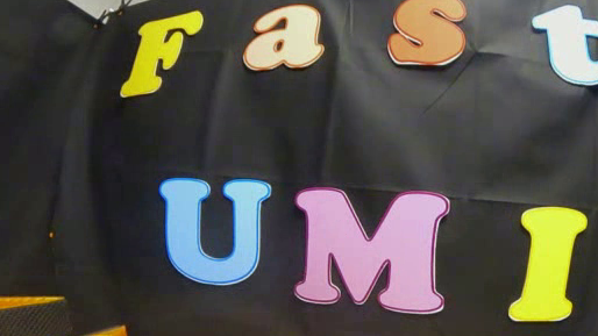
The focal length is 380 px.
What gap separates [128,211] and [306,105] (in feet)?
2.036

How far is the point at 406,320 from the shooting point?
73.8cm

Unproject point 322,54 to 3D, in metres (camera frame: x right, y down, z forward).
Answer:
(0.047, -0.327, 0.906)

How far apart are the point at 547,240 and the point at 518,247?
72mm

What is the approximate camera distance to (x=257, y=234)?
871 millimetres

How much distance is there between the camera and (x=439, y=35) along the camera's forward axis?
832 millimetres

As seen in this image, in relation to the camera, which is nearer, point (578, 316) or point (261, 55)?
point (578, 316)

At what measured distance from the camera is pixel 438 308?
2.345ft

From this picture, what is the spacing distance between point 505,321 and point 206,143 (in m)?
0.882

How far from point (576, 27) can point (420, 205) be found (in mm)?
711

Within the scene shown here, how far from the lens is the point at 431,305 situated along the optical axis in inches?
28.34

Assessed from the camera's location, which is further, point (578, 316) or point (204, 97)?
point (204, 97)

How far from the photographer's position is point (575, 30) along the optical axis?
729 millimetres

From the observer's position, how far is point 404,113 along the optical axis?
812 millimetres

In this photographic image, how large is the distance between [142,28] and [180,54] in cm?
26.7

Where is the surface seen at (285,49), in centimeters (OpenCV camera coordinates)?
(-5.0, -35.3, 94.3)

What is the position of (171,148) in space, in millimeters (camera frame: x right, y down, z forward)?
(-358, -66, 993)

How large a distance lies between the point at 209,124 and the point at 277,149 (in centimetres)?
21.5

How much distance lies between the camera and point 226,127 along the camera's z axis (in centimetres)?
94.7

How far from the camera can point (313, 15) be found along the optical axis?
943mm
